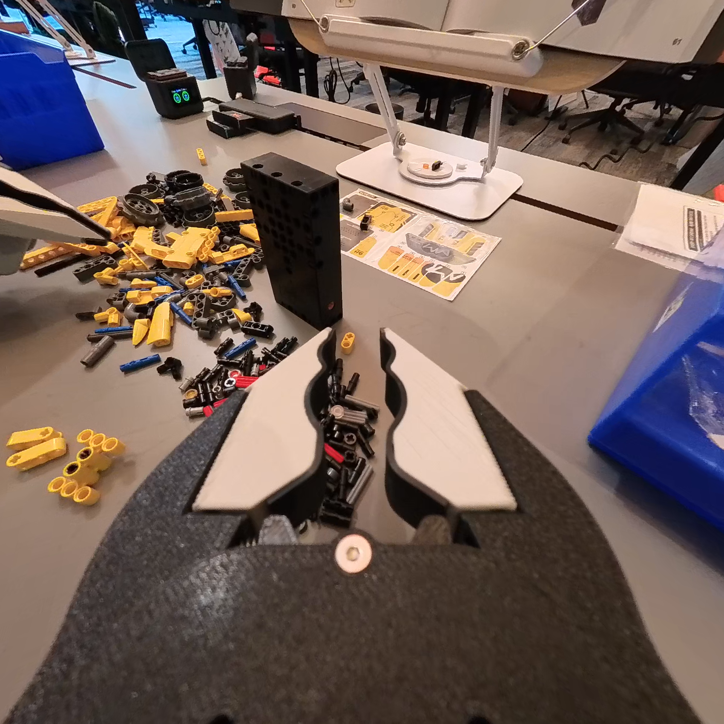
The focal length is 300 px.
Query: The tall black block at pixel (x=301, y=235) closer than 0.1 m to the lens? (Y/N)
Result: N.
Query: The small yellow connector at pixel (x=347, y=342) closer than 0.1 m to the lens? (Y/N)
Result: N.
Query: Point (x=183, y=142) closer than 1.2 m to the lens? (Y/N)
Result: Y.
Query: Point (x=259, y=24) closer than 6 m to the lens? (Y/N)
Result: Y.
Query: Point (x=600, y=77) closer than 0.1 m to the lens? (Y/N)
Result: N.
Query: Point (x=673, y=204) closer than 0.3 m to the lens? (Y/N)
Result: N.
